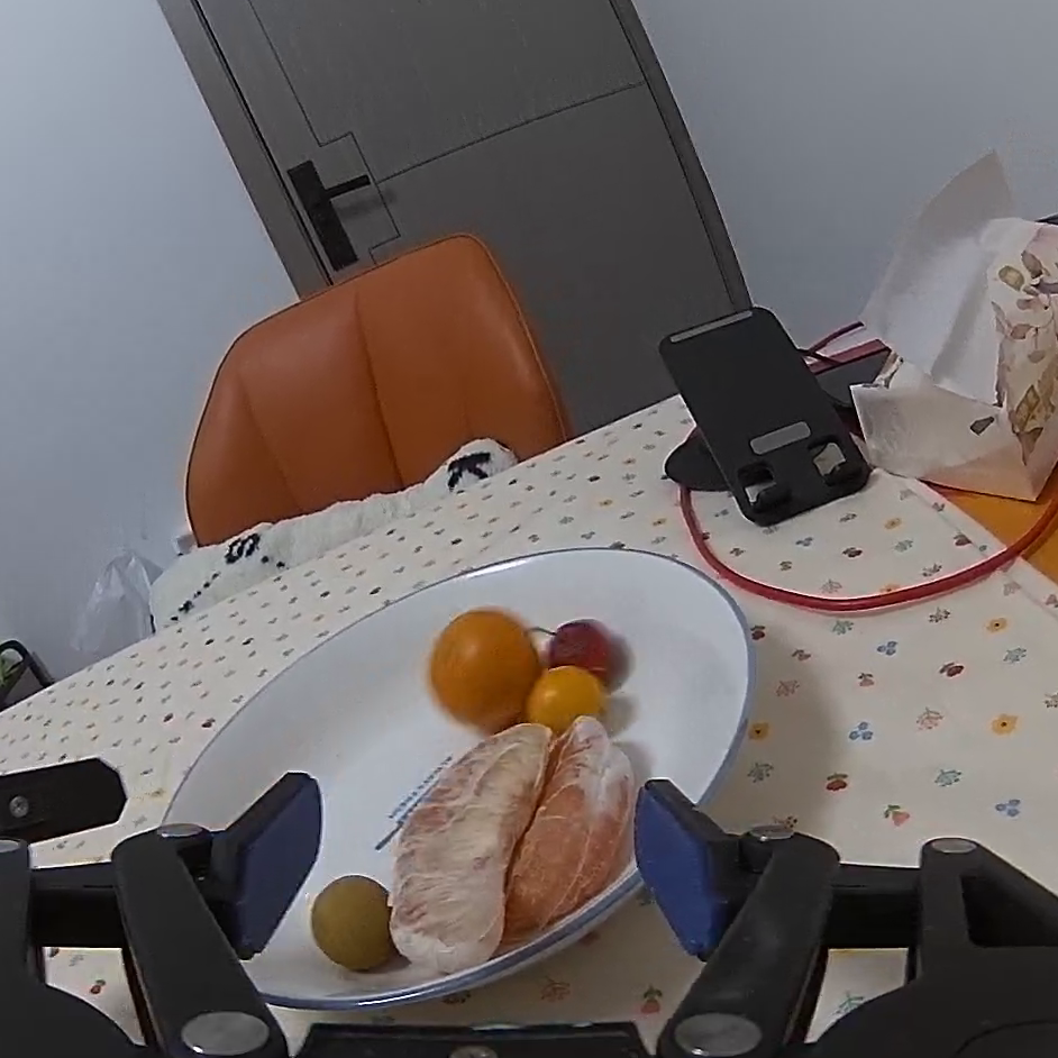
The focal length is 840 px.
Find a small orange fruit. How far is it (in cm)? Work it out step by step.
Pixel: (483, 658)
Edges: (461, 720), (506, 613)
Size in the image = sqrt((506 - 461)**2 + (720 - 613)**2) = 116 px
Physical size ~ 4.1 cm
Distance = focal length * physical size / size in the image = 840 * 4.1 / 116 = 29.7 cm
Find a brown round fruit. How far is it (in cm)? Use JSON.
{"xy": [352, 932], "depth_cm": 21.4}
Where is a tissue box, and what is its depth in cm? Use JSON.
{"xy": [927, 430], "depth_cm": 30.6}
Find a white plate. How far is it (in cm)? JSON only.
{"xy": [352, 714], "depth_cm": 33.2}
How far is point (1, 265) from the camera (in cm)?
152.1
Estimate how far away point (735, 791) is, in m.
0.234
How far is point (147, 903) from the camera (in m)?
0.076
